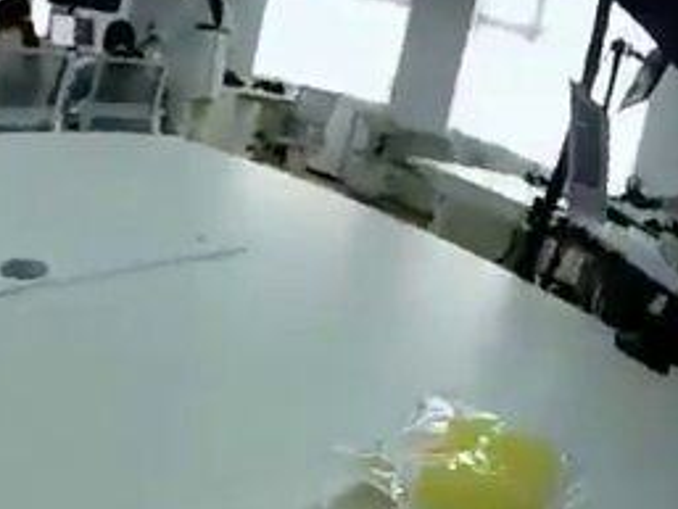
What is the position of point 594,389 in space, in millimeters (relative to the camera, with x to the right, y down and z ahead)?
(279, 127, 540)

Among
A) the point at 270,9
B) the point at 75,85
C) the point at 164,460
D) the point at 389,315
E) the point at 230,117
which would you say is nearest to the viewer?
the point at 164,460

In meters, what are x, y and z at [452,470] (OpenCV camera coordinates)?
(0.061, 0.104, 0.261)

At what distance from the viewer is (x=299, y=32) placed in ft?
17.87

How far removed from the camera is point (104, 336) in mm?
339

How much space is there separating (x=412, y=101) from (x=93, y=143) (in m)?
4.43

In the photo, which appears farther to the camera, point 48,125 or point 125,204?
point 48,125

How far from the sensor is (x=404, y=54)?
5.04 meters

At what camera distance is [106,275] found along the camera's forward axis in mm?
429

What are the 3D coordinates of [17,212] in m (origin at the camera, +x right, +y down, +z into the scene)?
(-0.326, -0.053, 0.509)

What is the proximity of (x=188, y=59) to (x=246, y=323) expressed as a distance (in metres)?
3.32

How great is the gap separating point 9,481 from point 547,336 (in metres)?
0.60

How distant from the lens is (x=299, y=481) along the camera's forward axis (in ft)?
0.88

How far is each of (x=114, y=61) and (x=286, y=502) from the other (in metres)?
3.02

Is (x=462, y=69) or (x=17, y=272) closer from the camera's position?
(x=17, y=272)

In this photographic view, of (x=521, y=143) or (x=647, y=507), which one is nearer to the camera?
(x=647, y=507)

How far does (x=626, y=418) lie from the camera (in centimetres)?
49.9

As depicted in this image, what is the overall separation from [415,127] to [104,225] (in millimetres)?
4736

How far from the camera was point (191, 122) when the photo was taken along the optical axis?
3527 mm

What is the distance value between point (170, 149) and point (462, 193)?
4.934 feet

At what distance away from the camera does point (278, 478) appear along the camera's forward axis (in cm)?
26.7

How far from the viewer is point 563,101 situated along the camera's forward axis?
445.6cm

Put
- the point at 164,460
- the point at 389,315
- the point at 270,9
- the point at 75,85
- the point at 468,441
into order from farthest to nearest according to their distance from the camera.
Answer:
the point at 270,9, the point at 75,85, the point at 389,315, the point at 468,441, the point at 164,460
